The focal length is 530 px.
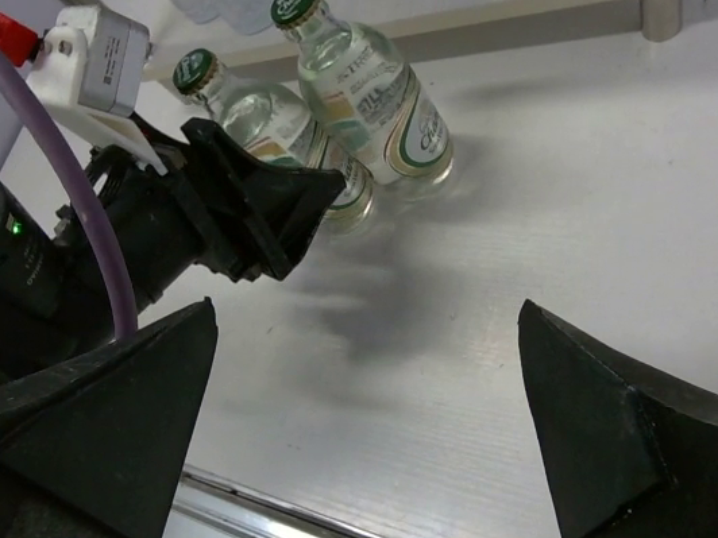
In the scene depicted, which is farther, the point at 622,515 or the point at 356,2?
the point at 356,2

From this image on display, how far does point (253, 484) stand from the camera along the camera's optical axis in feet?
1.213

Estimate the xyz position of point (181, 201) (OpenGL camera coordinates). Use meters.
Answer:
(-0.087, 0.033, -0.262)

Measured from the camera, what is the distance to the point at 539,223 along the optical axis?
33.5 cm

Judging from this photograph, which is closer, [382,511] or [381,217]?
[382,511]

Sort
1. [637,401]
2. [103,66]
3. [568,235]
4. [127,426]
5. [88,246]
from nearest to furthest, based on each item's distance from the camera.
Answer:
[637,401] → [127,426] → [103,66] → [88,246] → [568,235]

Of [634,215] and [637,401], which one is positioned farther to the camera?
[634,215]

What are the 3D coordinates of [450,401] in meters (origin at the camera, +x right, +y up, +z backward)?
(0.056, -0.080, -0.323)

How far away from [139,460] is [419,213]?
0.977 feet

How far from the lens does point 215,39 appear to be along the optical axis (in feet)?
1.576

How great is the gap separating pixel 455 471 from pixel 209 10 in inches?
17.31

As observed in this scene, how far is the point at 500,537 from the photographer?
283 millimetres

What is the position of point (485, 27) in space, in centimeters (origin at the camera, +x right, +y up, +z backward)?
(10.2, 19.5, -41.5)

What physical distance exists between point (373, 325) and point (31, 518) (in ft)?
0.971

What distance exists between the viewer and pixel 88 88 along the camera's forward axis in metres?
0.218

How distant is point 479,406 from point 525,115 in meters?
0.204

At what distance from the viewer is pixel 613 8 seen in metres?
0.363

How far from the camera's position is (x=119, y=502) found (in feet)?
0.331

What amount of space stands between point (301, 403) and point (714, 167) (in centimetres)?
30.0

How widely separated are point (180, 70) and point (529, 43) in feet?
0.841

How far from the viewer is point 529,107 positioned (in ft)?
1.210

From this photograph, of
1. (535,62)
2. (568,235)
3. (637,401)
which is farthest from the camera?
(535,62)

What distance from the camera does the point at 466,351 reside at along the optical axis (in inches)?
12.94
